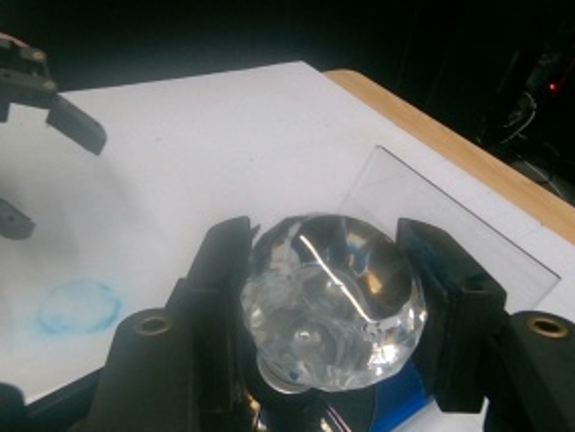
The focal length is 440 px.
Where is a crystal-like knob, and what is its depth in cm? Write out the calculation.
Location: (331, 295)
Endpoints: (243, 303), (424, 303)
Apparent size = 424 - 243 = 181 px
Physical size: about 3.5 cm
Depth = focal length * physical size / apparent size = 440 * 3.5 / 181 = 8.5 cm
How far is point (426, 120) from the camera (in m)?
0.587
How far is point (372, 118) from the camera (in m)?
0.527
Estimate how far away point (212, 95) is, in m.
0.515
